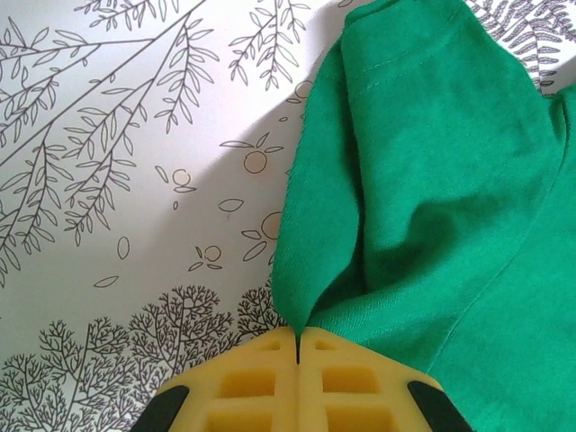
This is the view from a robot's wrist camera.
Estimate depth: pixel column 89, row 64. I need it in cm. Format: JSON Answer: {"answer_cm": 12.0}
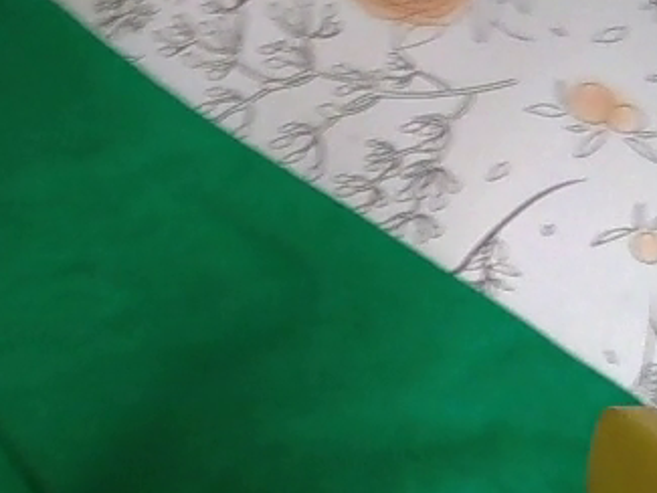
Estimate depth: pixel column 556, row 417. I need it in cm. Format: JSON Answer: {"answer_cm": 19.9}
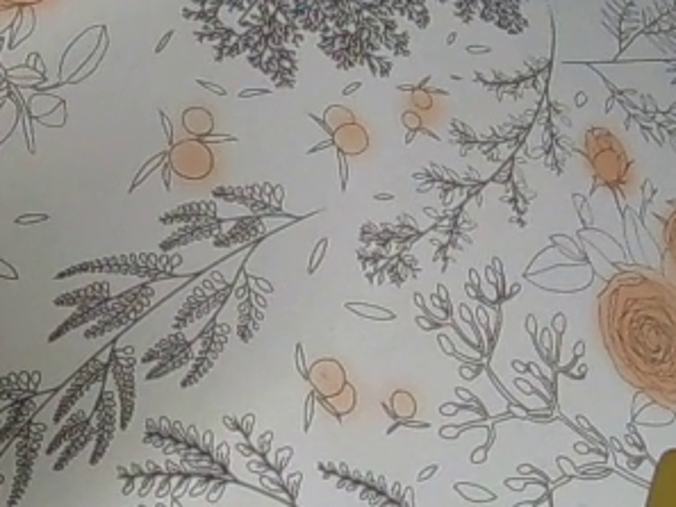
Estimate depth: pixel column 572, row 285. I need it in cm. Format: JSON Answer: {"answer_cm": 25.9}
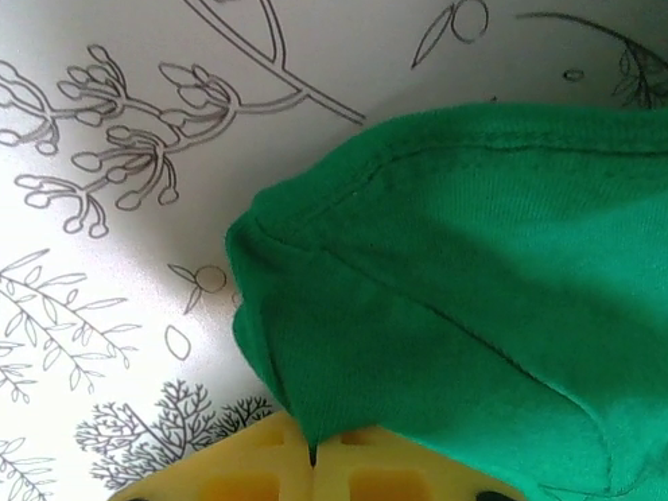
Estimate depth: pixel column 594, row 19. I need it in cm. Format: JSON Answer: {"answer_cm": 9.1}
